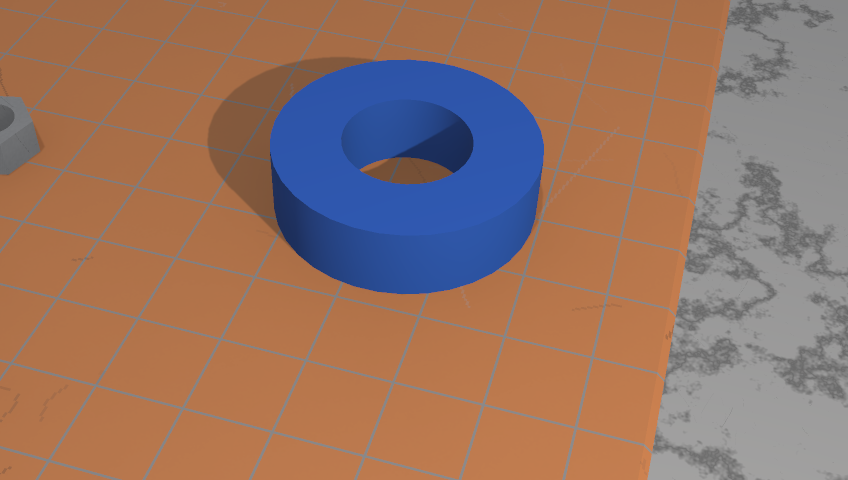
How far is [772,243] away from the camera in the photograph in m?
1.480

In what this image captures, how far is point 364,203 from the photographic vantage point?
26.1 cm

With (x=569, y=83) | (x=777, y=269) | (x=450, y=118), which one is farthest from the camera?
(x=777, y=269)

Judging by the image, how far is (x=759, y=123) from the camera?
1.657 meters

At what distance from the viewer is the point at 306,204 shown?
0.260m

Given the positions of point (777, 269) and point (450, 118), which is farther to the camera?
point (777, 269)

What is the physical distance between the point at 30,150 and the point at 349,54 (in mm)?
94

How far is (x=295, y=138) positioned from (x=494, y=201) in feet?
0.168

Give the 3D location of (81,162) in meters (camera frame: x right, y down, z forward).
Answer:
(-0.088, -0.020, 0.297)

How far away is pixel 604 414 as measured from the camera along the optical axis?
9.65 inches

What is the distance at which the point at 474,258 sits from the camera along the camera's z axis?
0.265 meters

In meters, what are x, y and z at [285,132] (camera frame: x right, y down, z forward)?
(-0.033, -0.026, 0.278)

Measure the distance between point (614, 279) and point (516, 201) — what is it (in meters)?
0.032

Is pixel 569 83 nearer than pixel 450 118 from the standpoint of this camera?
No

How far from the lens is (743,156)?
160.3cm

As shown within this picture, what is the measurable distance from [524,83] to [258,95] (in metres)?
0.075

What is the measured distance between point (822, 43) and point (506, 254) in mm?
1679

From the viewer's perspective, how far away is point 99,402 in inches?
9.55

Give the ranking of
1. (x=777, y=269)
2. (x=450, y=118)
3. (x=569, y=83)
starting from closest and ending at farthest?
(x=450, y=118) → (x=569, y=83) → (x=777, y=269)

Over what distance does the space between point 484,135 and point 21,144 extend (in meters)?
0.117

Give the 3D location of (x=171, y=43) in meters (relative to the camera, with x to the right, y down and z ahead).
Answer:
(-0.073, -0.057, 0.335)

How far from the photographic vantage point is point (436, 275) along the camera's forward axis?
26.5 centimetres

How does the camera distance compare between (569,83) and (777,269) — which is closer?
(569,83)
